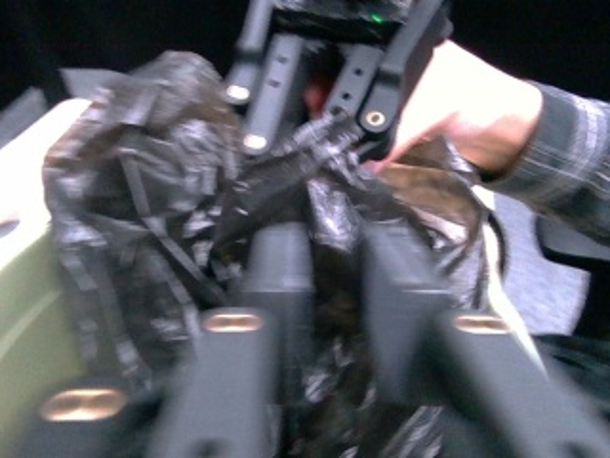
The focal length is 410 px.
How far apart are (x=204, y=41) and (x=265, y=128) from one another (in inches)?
52.19

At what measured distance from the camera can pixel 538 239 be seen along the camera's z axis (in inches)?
19.03

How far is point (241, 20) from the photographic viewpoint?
1226mm

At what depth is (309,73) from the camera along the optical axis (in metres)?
0.169

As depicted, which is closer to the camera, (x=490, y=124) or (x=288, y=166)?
(x=288, y=166)

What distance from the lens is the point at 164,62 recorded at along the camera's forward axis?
14.2cm

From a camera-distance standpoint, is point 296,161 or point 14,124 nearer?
point 296,161

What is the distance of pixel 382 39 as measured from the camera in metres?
0.151

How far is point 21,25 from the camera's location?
50.60 inches

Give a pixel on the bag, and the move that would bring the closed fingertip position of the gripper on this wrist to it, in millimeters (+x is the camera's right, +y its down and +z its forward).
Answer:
(140,172), offset (-56, -23, 7)

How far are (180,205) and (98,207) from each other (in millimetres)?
24

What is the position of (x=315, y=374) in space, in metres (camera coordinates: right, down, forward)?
(0.003, 0.036, 0.102)

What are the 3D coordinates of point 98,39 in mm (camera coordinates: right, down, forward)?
(-720, -661, 1407)

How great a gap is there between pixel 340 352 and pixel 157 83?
96 millimetres

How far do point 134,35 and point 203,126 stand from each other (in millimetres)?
1469

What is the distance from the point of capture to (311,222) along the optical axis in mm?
101

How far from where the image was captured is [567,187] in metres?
0.259

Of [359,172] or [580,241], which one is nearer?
[359,172]
